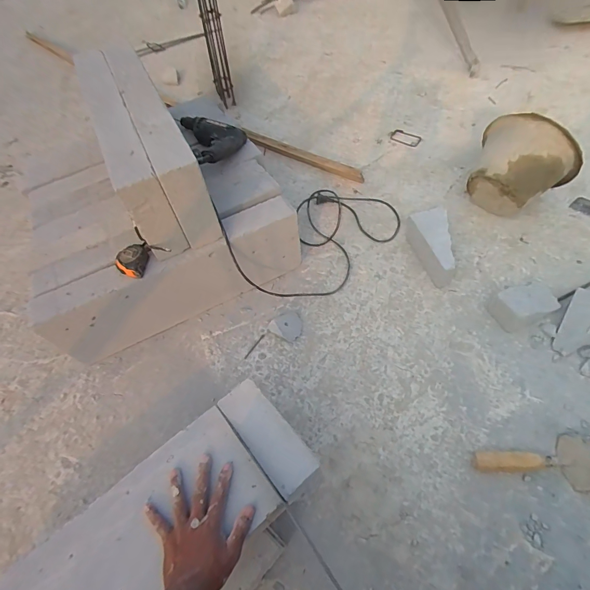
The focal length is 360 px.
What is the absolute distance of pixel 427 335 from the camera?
2.750 feet

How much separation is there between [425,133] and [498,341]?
838 mm

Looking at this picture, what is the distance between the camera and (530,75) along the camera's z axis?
1445mm

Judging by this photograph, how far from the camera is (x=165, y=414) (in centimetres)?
77.0

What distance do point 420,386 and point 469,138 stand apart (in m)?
0.955

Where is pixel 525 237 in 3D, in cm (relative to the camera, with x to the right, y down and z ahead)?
(63.4, -15.9, 97.5)

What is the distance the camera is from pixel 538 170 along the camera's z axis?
891 millimetres

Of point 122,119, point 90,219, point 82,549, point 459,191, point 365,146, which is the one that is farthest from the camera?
point 365,146

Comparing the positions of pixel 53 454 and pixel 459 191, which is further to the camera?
pixel 459 191

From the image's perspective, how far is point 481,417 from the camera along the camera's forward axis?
719mm

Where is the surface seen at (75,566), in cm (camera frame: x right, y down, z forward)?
(-31.9, 39.5, 51.6)

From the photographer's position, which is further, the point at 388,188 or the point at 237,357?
the point at 388,188

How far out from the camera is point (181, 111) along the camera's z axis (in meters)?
1.020

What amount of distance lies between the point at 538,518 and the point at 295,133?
131.4cm

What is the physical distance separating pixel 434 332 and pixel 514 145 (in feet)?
1.695

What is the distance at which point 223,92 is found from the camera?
4.784 feet

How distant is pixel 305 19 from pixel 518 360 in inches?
78.09

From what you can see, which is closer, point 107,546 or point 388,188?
point 107,546

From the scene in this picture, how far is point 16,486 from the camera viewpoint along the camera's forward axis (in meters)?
0.704

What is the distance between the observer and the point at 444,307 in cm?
87.3

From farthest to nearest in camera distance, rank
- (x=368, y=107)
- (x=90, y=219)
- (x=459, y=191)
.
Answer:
(x=368, y=107) → (x=459, y=191) → (x=90, y=219)

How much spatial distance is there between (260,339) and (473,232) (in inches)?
26.28

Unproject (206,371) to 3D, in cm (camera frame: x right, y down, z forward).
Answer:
(-20.6, 17.8, 83.0)
